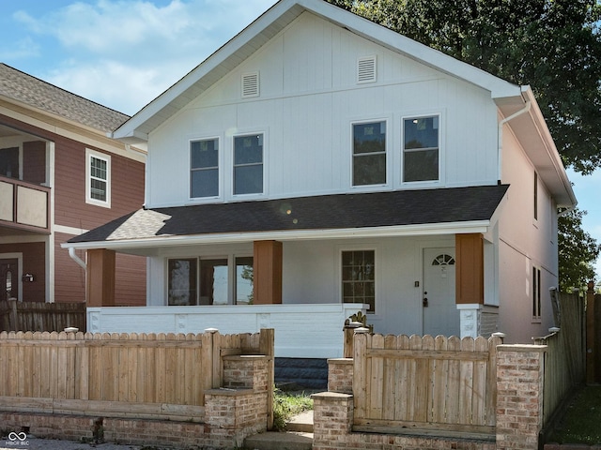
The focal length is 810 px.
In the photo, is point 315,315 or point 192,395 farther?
point 315,315

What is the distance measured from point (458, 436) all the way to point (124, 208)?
17.7 meters

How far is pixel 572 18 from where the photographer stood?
98.4 ft

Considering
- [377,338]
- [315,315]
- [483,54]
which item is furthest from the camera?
[483,54]

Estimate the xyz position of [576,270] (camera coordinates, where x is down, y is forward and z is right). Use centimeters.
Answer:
(186, 3325, 1128)

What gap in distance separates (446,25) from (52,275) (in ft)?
58.7

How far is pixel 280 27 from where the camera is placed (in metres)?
18.1

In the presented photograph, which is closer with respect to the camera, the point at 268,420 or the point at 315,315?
the point at 268,420

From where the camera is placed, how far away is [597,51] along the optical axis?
28188mm

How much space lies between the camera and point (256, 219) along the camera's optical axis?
55.1 ft

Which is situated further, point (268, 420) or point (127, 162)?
point (127, 162)

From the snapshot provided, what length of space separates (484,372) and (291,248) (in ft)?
31.1

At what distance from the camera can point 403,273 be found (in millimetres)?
17250

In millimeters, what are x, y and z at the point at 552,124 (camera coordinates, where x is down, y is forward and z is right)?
(-3721, 29938, 9293)

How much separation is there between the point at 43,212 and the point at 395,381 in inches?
574

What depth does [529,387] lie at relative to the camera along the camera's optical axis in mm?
8555

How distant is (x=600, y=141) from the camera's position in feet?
96.7

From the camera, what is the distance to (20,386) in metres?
11.3

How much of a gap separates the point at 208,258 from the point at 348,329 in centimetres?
908

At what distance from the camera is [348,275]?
57.9 ft

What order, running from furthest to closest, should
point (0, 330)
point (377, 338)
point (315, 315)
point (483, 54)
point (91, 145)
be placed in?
point (483, 54) > point (91, 145) > point (0, 330) > point (315, 315) > point (377, 338)

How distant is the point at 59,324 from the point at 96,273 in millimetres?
2671

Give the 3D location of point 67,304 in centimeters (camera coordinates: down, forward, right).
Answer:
(194, 1986, -571)
